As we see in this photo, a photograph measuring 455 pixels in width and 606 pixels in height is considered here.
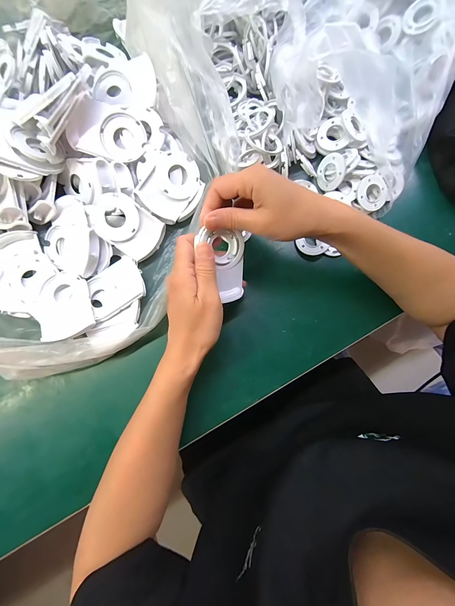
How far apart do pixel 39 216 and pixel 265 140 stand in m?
0.30

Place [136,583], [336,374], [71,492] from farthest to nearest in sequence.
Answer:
[336,374] → [71,492] → [136,583]

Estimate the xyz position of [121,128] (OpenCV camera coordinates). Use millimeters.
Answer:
(-126, -207, 305)

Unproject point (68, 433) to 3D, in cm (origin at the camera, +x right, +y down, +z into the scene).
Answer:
(-18.4, 15.1, 29.6)

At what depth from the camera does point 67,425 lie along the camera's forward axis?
298 mm

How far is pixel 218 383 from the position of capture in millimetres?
315

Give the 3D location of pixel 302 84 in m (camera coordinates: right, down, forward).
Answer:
(0.090, -0.264, 0.310)

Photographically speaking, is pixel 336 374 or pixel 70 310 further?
pixel 336 374

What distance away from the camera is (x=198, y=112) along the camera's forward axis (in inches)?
11.95

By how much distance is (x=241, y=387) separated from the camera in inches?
12.38

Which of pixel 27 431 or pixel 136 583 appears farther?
pixel 27 431

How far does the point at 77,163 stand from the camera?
1.044 feet

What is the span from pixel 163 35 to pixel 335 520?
0.50 m

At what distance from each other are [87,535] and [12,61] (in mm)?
583

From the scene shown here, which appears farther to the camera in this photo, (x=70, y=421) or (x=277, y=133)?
(x=277, y=133)

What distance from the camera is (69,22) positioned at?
407 millimetres

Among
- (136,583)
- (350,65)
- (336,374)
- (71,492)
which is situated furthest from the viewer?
(336,374)

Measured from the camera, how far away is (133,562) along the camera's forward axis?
0.771 ft

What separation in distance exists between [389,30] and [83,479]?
2.322ft

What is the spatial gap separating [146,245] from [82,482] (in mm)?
284

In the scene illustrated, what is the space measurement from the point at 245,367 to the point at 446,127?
42.3 centimetres

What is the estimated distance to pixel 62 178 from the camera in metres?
0.34

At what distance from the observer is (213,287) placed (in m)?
0.24
